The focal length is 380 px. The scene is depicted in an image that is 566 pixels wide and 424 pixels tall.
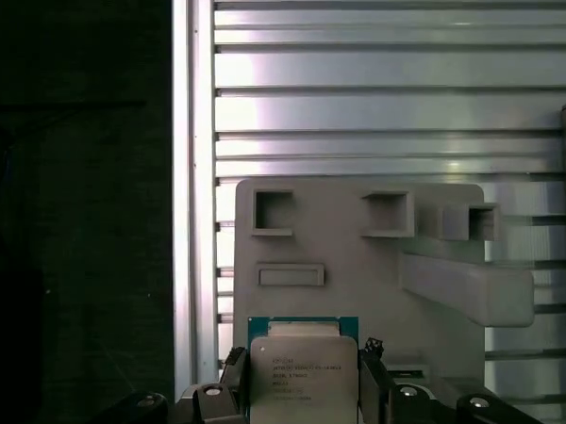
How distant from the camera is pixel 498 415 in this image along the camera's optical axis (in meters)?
0.10

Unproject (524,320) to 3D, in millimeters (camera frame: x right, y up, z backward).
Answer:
(120, -54, -184)

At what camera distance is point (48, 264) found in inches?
45.03

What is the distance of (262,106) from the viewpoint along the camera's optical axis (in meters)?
0.33

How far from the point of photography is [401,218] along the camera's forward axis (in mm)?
300

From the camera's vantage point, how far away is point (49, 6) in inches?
46.46

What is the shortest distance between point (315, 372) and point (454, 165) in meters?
0.26

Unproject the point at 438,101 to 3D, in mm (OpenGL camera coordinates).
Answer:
(140, 100, -338)

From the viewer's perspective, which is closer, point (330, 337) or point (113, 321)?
point (330, 337)

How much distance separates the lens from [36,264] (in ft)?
3.75

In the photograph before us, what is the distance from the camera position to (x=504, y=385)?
0.33 m

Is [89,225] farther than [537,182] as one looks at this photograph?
Yes

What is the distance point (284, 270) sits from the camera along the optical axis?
31.0cm

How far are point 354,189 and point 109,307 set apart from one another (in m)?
1.05

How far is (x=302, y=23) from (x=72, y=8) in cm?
118.7

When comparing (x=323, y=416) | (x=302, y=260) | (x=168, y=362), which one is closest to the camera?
(x=323, y=416)

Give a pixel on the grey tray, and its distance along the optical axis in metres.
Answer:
(357,267), 0.323 metres

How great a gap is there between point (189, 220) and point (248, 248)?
2.30 inches
